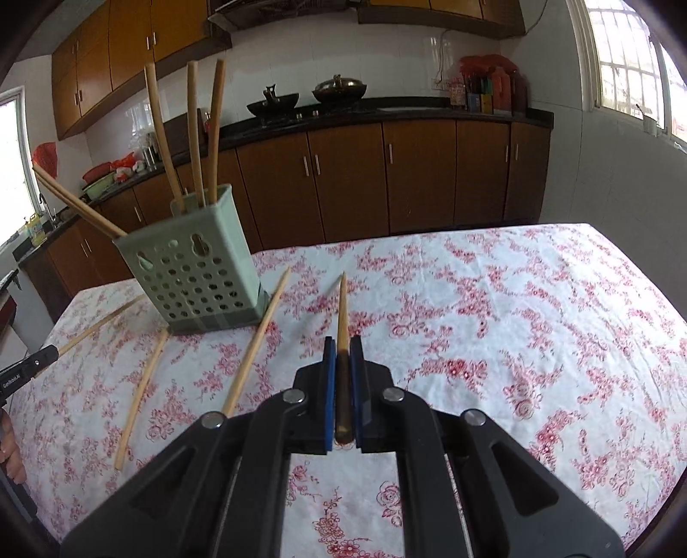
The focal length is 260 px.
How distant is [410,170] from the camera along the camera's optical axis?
4.217 ft

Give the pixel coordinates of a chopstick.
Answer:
(341, 309)

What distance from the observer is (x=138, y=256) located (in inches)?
7.89

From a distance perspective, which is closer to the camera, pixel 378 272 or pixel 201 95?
pixel 378 272

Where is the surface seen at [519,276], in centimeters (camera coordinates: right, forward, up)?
(22.9, 28.6, 0.5)

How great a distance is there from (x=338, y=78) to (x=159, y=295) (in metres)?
1.446

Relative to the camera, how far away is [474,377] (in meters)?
0.193

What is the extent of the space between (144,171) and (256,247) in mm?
1027

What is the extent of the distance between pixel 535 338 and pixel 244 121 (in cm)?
191.1

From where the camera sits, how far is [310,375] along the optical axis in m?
0.094

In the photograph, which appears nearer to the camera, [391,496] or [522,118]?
[391,496]

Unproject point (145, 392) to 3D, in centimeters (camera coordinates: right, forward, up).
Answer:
(-21.1, 20.5, -12.1)

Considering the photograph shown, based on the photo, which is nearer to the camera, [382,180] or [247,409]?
[247,409]

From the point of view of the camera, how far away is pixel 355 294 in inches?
11.74

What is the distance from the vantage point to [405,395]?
78 millimetres

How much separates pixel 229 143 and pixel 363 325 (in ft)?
4.200

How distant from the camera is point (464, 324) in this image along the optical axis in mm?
243

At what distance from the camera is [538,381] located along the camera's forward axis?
0.565 feet
